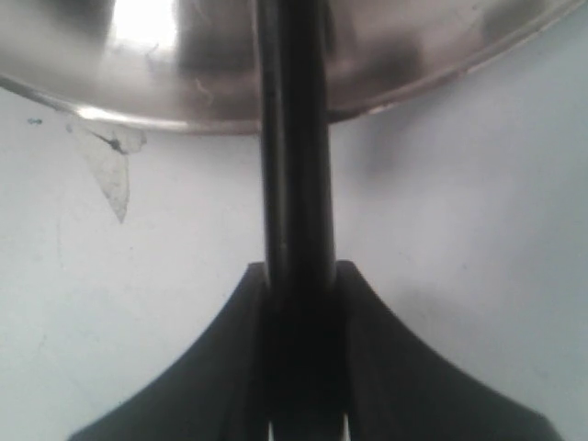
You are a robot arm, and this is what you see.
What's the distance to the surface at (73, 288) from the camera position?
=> 142mm.
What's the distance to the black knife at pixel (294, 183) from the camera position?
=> 98mm.
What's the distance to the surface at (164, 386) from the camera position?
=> 76mm.
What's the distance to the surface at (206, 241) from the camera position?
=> 135mm.
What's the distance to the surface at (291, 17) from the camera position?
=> 103mm.
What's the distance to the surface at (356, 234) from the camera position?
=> 131mm.
